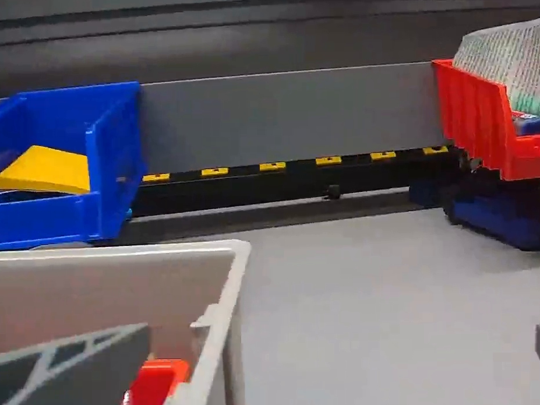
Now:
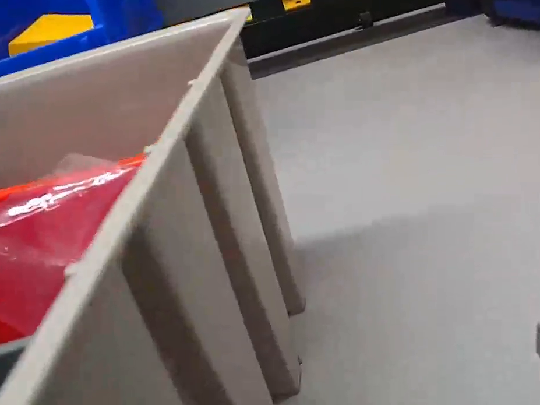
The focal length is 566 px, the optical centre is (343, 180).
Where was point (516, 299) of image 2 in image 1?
out of view
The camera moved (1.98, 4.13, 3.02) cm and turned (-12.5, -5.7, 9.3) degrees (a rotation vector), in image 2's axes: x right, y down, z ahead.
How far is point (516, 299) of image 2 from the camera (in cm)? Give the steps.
Same point in image 1: out of view, so can't triangulate
Estimated depth ~ 21.9 cm
